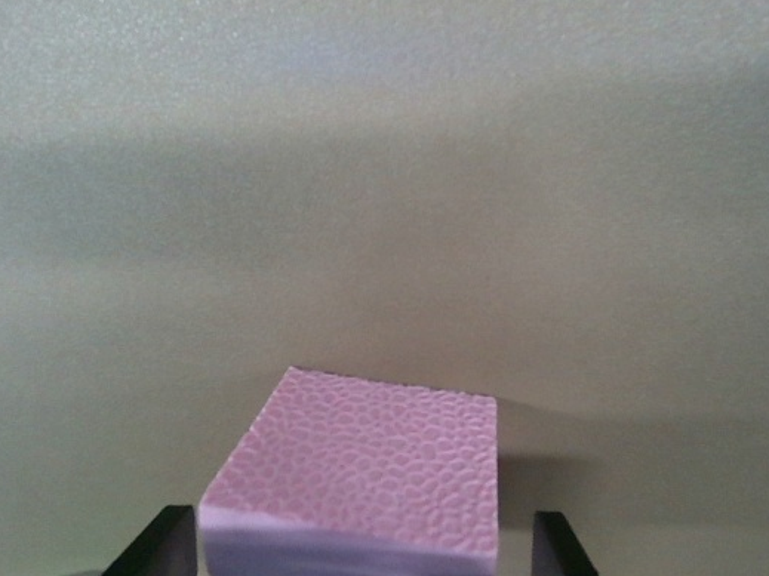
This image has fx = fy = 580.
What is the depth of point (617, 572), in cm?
17.7
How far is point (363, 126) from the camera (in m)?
0.134
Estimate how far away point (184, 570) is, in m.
0.143
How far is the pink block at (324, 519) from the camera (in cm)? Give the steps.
True size ≈ 5.9 cm
Opposite edges: (199, 519), (497, 519)
Size in the image = 497 - 199 = 298 px
Depth = focal length × true size / size in the image = 580 × 5.9 / 298 = 11.5 cm
